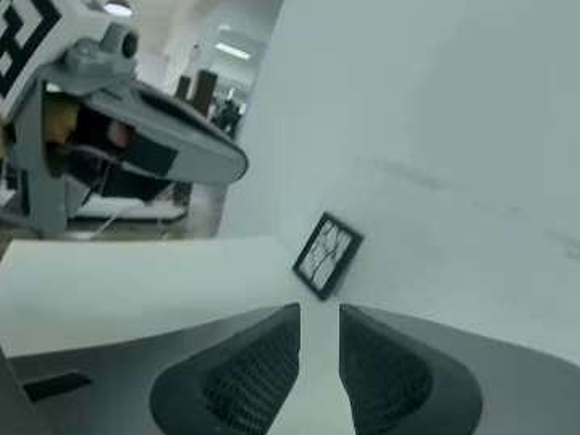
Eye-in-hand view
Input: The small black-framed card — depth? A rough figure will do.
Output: About 19 in.
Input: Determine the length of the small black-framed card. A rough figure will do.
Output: About 6 in.
